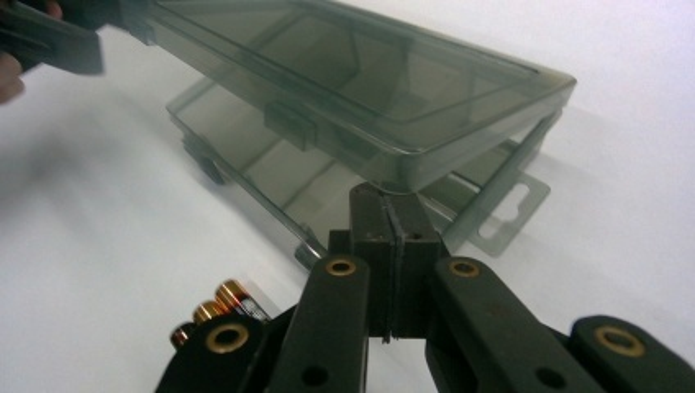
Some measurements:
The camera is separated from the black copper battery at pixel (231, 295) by 18.0cm.
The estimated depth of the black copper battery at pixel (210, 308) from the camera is 17.9cm.
